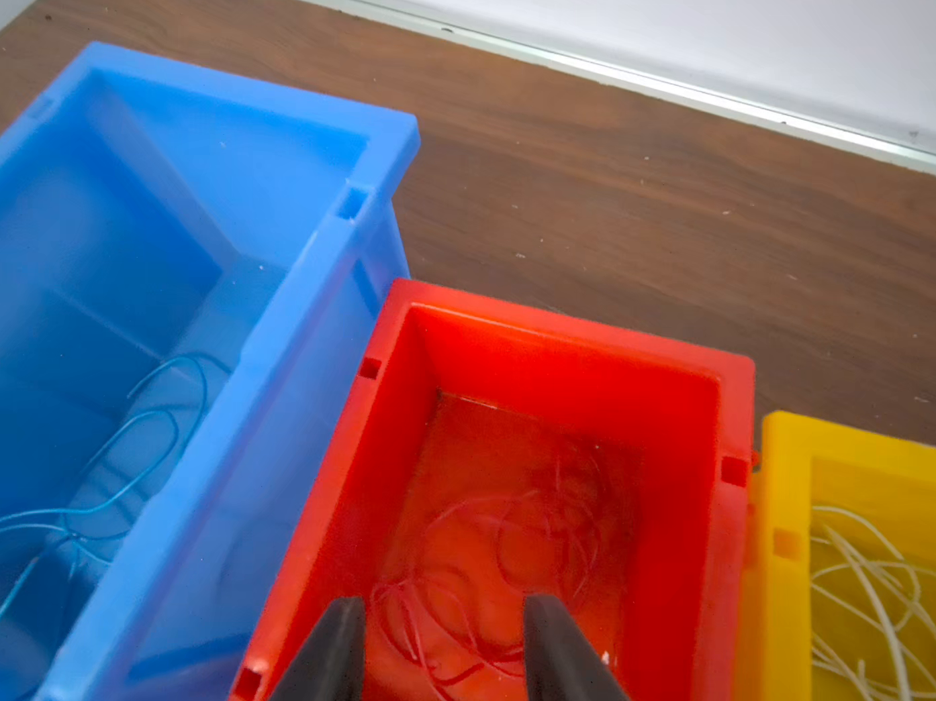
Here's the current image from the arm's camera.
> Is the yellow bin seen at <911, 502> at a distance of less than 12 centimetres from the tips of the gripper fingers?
No
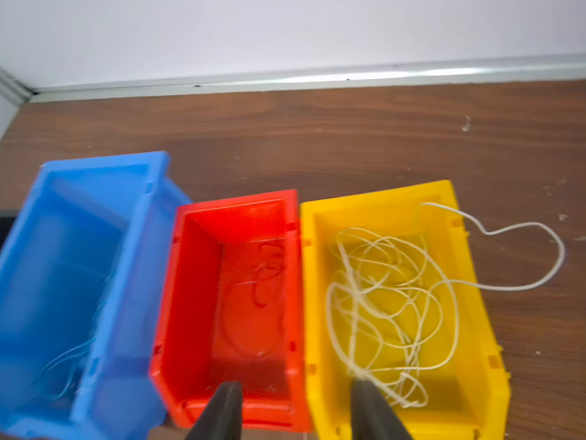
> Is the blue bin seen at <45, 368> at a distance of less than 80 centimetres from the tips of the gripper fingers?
Yes
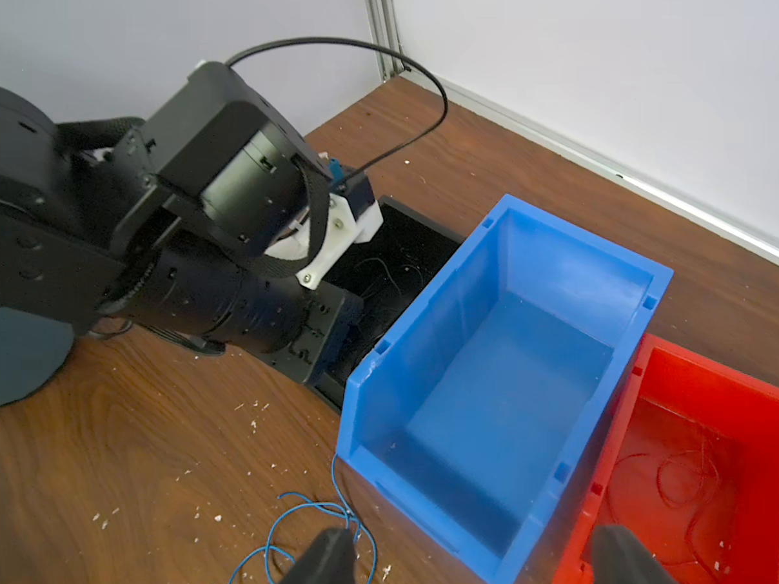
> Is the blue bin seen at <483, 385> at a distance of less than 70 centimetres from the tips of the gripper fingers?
Yes
